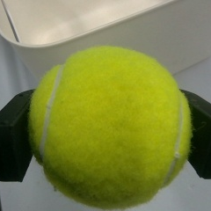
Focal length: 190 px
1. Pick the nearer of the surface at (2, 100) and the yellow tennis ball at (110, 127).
Comparing how far the surface at (2, 100) and the yellow tennis ball at (110, 127) are from the camera, the nearer is the yellow tennis ball at (110, 127).
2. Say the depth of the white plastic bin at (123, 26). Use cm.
The range from the camera to the white plastic bin at (123, 26) is 12.7 cm.
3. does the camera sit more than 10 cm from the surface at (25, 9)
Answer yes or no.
Yes
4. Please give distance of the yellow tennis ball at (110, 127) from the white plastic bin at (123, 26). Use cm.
Straight-line distance, the yellow tennis ball at (110, 127) to the white plastic bin at (123, 26): 8.8 cm.
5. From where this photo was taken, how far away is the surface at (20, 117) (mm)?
The surface at (20, 117) has a depth from the camera of 74 mm.
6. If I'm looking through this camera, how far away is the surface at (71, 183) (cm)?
The estimated depth of the surface at (71, 183) from the camera is 6.3 cm.
